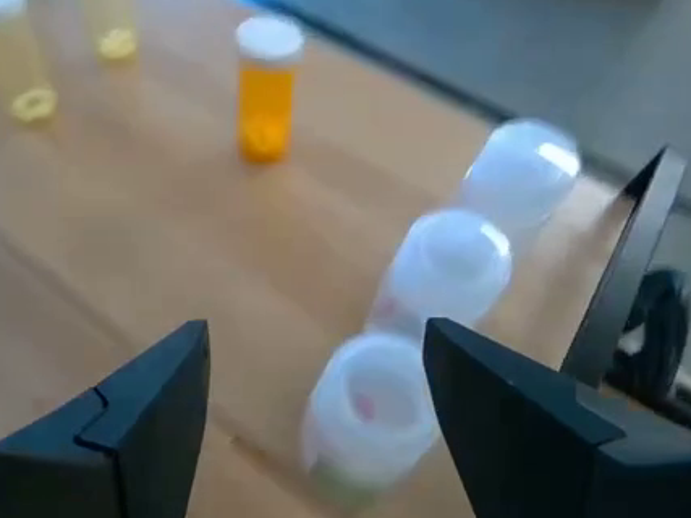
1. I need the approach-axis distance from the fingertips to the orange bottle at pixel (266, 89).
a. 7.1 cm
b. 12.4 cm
b
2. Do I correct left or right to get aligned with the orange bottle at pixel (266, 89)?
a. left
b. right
a
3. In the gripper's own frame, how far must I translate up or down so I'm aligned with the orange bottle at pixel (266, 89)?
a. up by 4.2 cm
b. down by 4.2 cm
a
